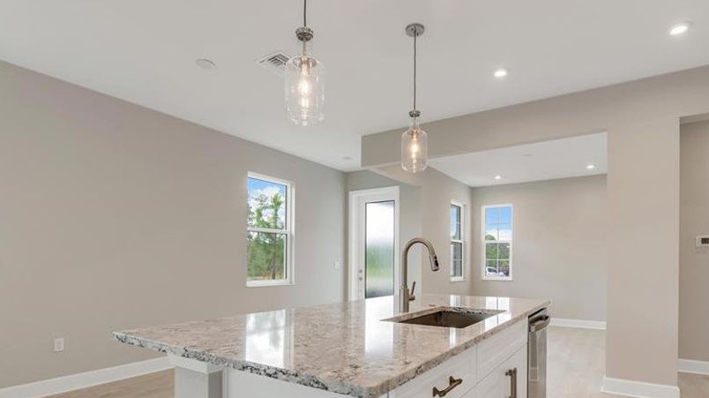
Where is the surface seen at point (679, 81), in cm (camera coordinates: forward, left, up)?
(316, -262, 94)

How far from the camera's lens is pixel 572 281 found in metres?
6.68

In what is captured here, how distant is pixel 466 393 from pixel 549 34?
2.39 meters

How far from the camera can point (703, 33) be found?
263 centimetres

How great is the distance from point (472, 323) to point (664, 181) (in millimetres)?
2265

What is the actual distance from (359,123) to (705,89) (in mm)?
3046

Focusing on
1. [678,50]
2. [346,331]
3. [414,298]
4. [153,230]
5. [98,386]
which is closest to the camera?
[346,331]

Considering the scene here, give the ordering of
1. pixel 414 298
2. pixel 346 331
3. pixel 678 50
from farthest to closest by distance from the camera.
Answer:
1. pixel 678 50
2. pixel 414 298
3. pixel 346 331

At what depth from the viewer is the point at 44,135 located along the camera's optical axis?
3513 mm

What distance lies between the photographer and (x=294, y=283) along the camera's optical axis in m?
5.74

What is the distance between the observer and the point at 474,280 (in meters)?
7.72

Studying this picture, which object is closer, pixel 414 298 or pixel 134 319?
pixel 414 298

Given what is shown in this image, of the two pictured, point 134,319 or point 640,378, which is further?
point 134,319

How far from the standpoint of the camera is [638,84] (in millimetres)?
3320

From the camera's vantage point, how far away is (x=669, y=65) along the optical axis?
10.1ft

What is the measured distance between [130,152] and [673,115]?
4.86m

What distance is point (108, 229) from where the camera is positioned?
383cm

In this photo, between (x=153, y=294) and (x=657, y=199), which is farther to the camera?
(x=153, y=294)

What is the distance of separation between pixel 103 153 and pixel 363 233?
3.91 meters

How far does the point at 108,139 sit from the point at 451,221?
208 inches

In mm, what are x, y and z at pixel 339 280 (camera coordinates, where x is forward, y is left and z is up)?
(6585, 231, -1362)

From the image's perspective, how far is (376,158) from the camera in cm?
479

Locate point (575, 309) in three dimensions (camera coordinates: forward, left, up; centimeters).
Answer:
(660, -380, -190)
